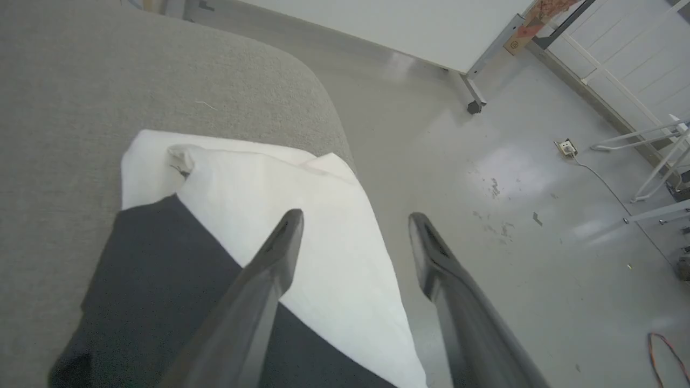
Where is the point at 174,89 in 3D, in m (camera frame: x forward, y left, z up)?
(0.208, 0.134, 0.082)

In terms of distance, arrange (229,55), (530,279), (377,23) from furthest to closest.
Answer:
(377,23) > (530,279) > (229,55)

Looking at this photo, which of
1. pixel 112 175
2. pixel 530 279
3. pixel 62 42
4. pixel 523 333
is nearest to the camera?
pixel 112 175

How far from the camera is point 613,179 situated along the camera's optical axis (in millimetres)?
1459

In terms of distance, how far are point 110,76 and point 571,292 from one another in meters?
1.14

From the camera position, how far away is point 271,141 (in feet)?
0.74

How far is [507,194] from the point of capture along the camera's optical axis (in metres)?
0.93

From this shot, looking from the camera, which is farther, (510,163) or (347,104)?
(510,163)

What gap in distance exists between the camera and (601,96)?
6.751 ft

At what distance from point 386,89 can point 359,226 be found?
88.8 cm

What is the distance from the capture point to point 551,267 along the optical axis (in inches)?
32.10

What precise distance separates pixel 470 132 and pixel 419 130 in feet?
0.93

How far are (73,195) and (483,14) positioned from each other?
3.927ft

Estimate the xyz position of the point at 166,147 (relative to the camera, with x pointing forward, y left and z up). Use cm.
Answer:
(16.0, 10.8, 2.7)

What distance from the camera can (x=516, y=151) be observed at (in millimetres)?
1133

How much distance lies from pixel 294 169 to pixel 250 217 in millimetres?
48

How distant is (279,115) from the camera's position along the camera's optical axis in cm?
24.6

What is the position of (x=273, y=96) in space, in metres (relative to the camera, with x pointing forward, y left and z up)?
(0.255, 0.068, 0.093)

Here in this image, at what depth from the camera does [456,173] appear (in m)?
0.87

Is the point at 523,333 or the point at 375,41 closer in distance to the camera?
the point at 523,333

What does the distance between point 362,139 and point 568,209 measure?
3.052ft

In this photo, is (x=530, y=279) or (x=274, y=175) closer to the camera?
(x=274, y=175)

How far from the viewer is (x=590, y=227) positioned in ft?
3.46
